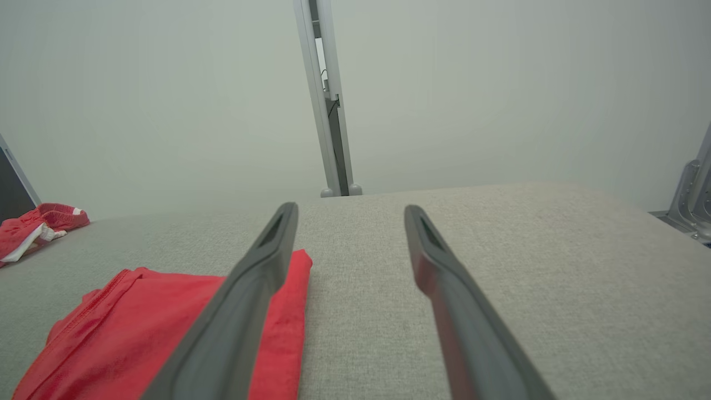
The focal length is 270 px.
Which sits closer to the camera, the spot at pixel 436,74 or the spot at pixel 160,346, in this frame? Return JSON.
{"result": "spot at pixel 160,346"}

the spot at pixel 324,271 or the spot at pixel 317,64 nearer to camera
Return JSON.
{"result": "spot at pixel 324,271"}

Please report the distance between the lens and the spot at pixel 339,380. Answer in cm. Return JSON.
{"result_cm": 18.7}

Give me the depth of the spot at pixel 339,58. Answer in cm. Return JSON.
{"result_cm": 66.9}

Distance from the spot at pixel 339,58 to the spot at pixel 436,74 (cm)? Return JSON.
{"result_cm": 24.3}

Estimate how far the spot at pixel 324,271 lies from the spot at pixel 317,64 in the physical scene. Answer in cm. Return JSON.
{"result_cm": 57.3}

Tell me how far it is between the spot at pixel 160,346 and the spot at pixel 284,59. Answer in cm. Return JSON.
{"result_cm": 66.0}

